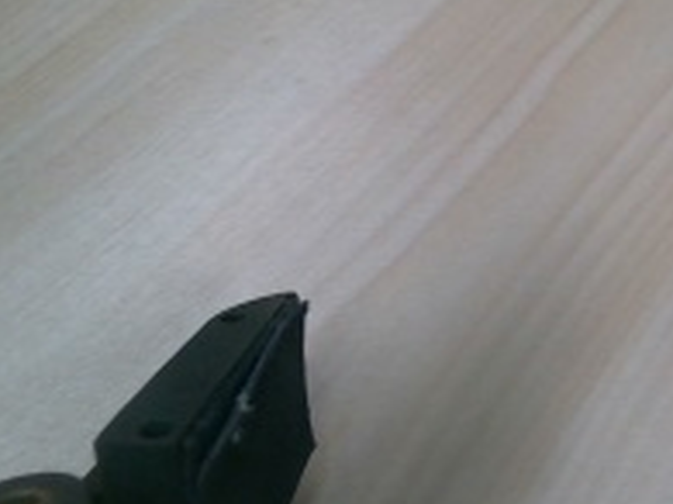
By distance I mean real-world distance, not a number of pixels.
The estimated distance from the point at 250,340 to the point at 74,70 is 7 cm.
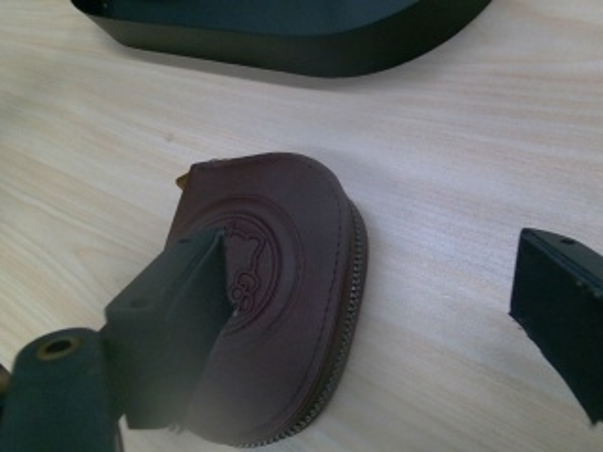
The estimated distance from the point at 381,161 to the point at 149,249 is 12 cm.
